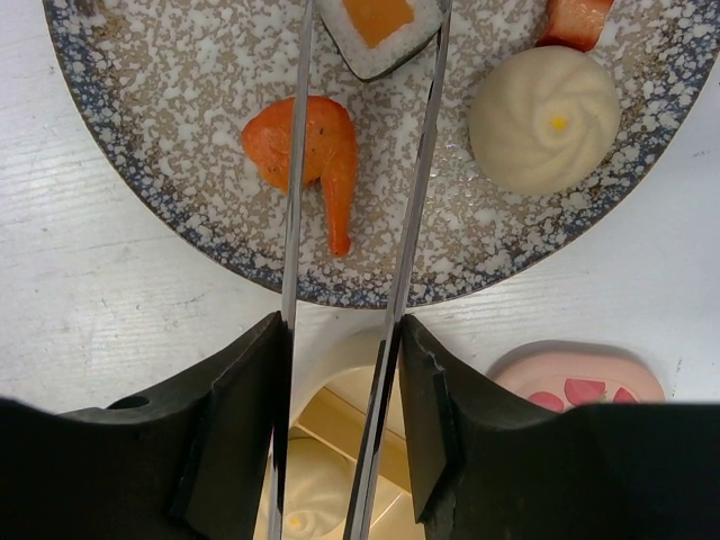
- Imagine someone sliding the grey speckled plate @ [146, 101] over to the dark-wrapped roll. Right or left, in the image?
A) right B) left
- A
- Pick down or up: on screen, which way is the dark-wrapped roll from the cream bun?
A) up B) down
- A
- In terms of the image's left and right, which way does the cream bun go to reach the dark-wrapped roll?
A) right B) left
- B
